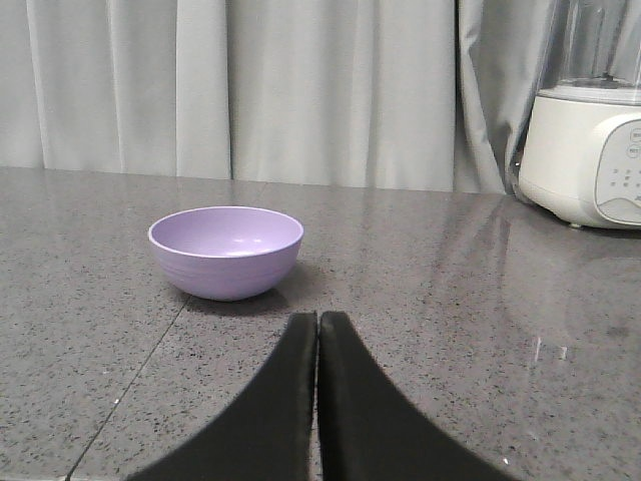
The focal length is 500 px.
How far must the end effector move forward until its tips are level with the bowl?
36.2 centimeters

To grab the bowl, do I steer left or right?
left

